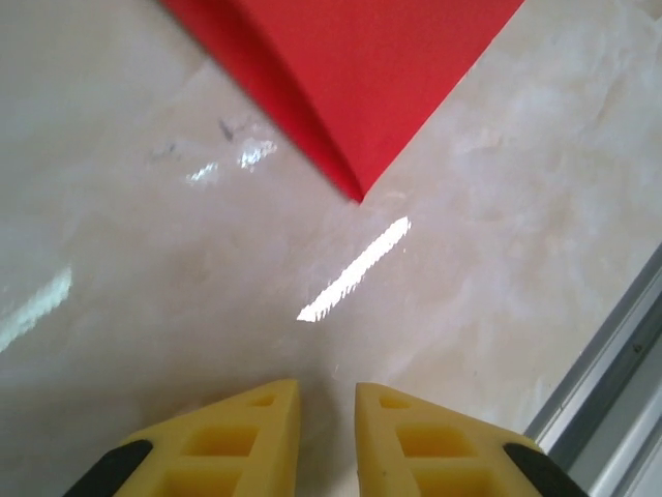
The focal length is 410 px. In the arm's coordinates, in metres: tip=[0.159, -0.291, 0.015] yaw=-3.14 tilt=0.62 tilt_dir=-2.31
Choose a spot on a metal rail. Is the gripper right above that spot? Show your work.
Metal rail: pixel (610, 383)
Spot straight below the gripper: (318, 393)
Gap right in the image ≈ 0.126 m
Gap up in the image ≈ -0.017 m (as if seen from straight overhead; perspective puts the point's pixel above the landing spot)
Image right, in the arm's axes = (cos(yaw), sin(yaw)) = (cos(-3.14), sin(-3.14)) = (-1.000, -0.002)
Image up, in the arm's axes = (-sin(yaw), cos(yaw)) = (0.002, -1.000)
Move = gap right × image right + gap up × image up = 0.126 × (-1.000, -0.002) + (-0.017) × (0.002, -1.000) = (-0.126, 0.017) m
Target = tip + move = (0.159, -0.291) + (-0.126, 0.017) = (0.033, -0.274) m
Distance to move = √((-0.126)² + 0.017²) = 0.127 m
Lined up (within 0.02 m)? 0.127 ≥ 0.02, so no
